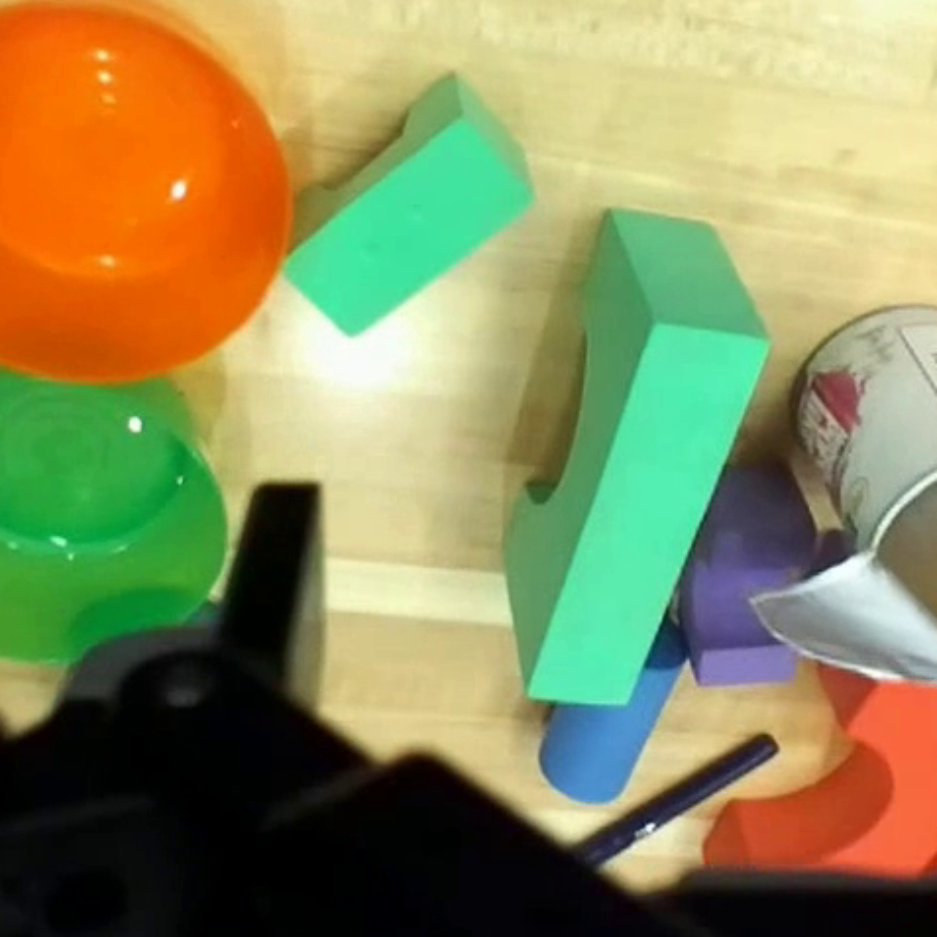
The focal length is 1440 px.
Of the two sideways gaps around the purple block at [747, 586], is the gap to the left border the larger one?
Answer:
Yes.
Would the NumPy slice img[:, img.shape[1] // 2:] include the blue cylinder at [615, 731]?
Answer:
Yes.
